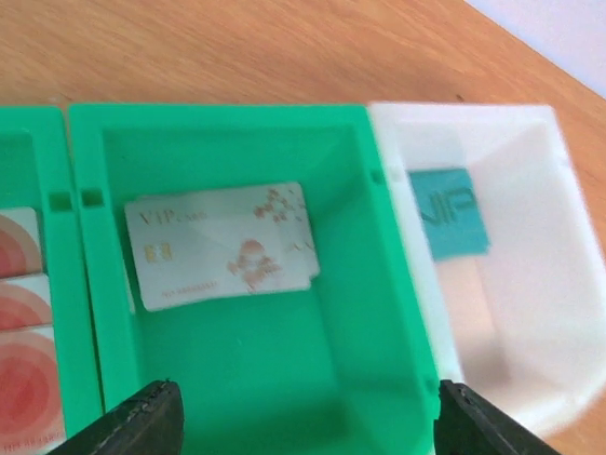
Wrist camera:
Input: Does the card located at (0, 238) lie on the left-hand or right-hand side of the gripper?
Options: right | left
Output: left
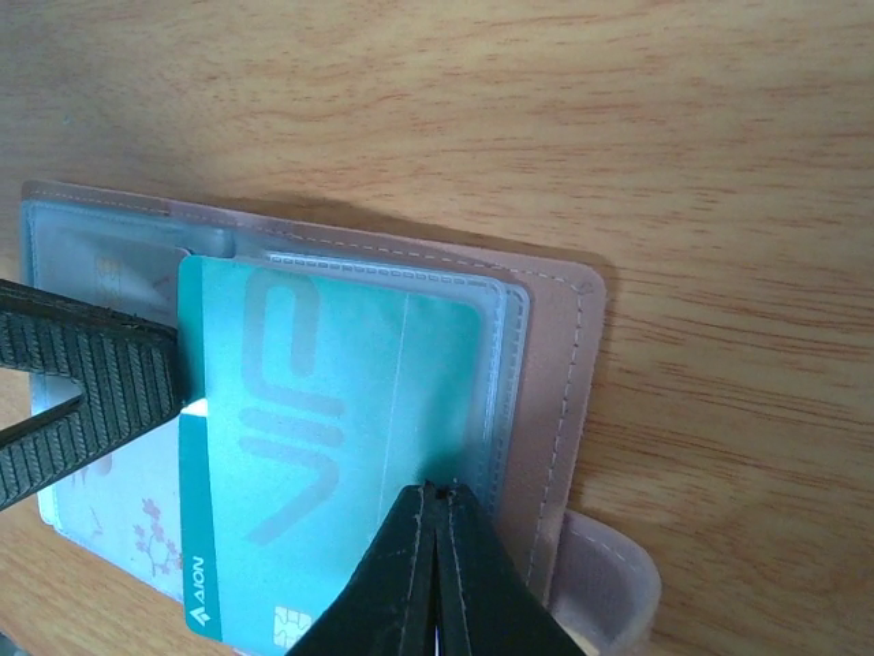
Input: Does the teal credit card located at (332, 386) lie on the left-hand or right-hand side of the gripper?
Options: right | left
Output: left
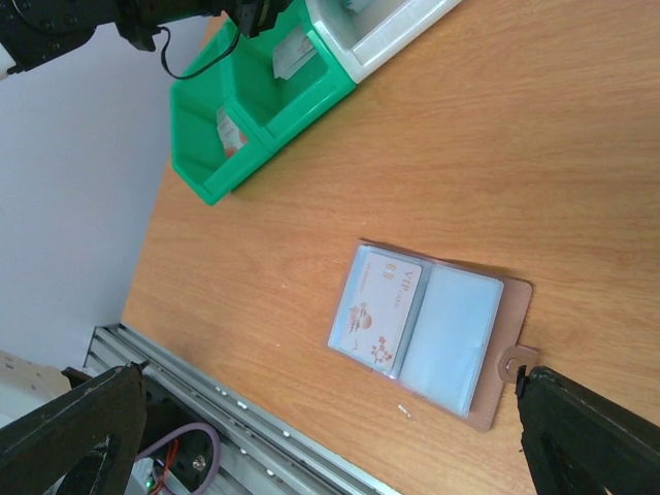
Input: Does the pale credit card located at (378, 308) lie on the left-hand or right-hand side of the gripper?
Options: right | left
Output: right
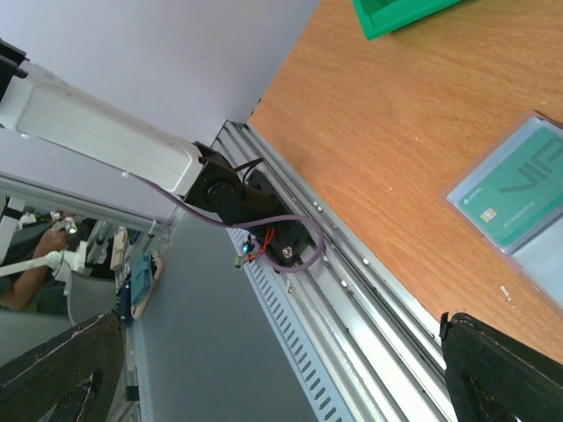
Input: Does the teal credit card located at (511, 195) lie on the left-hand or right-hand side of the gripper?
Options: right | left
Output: right
